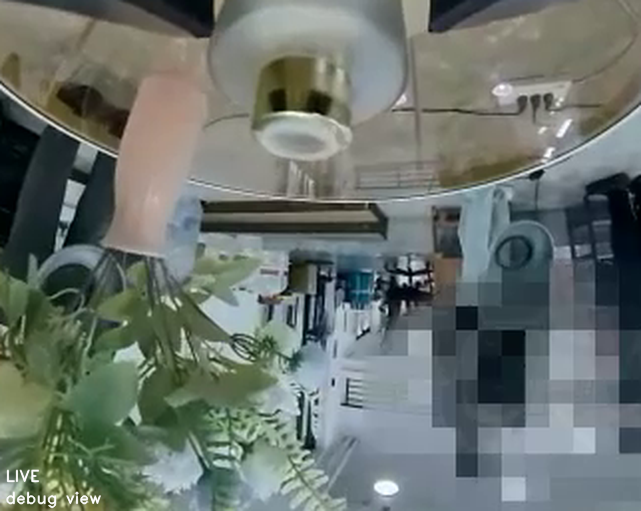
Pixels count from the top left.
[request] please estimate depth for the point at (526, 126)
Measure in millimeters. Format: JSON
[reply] {"estimate_mm": 272}
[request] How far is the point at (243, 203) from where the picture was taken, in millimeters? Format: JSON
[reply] {"estimate_mm": 2290}
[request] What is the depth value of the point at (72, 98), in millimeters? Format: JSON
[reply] {"estimate_mm": 266}
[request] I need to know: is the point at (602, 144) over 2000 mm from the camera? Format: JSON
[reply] {"estimate": false}
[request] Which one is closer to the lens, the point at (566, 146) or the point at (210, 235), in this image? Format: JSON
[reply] {"estimate": "point at (566, 146)"}
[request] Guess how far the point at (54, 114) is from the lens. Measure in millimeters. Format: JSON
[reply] {"estimate_mm": 254}
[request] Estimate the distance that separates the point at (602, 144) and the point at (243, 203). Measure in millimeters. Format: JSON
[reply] {"estimate_mm": 2279}
